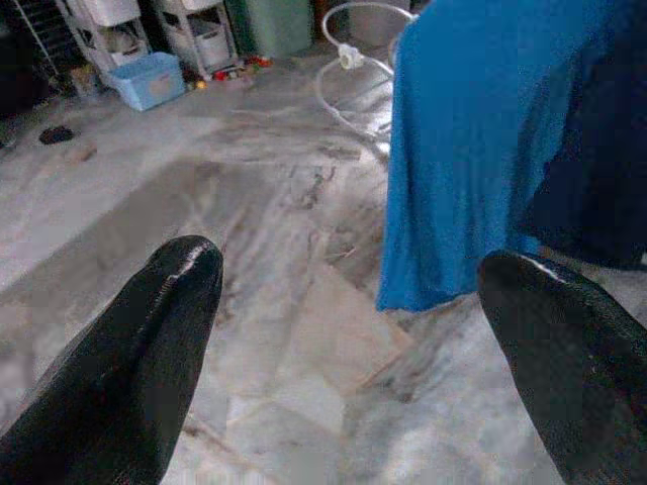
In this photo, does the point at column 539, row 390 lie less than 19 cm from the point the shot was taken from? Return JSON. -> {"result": true}
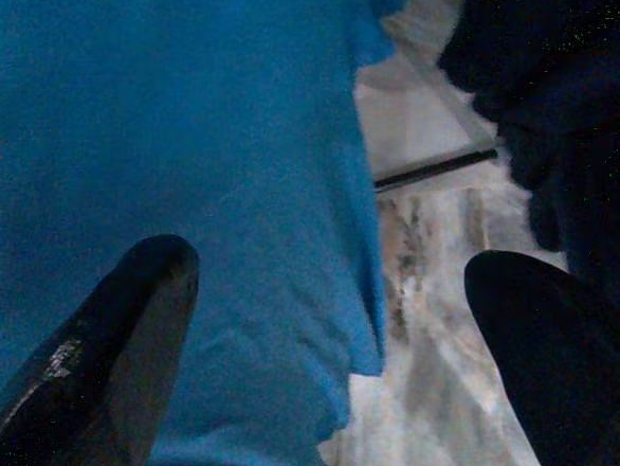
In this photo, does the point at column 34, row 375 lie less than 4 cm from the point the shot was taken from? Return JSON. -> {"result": false}
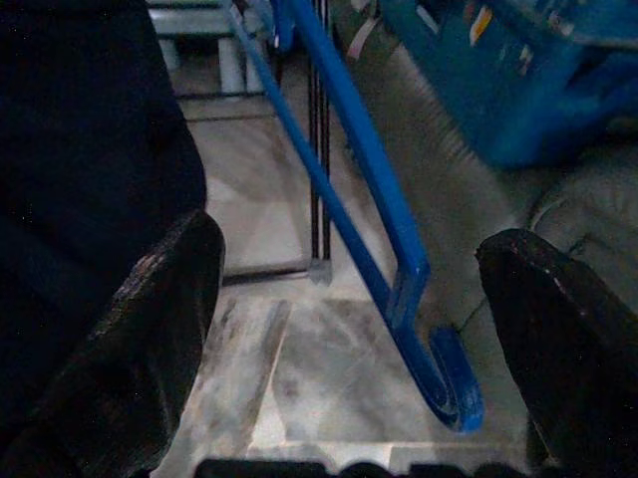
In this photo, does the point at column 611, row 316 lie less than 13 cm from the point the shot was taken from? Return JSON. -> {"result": true}
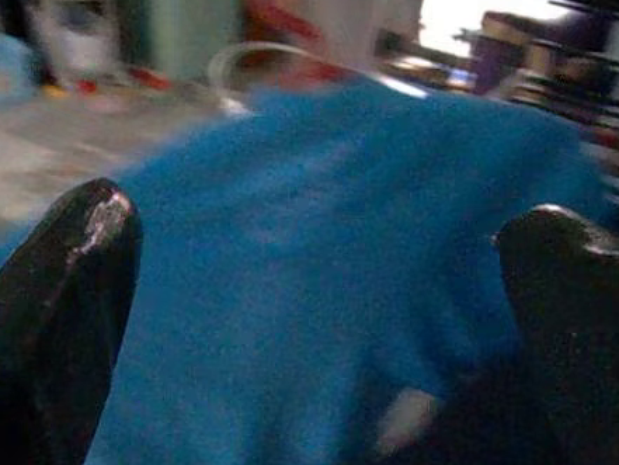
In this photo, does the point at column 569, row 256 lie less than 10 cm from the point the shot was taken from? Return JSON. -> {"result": true}
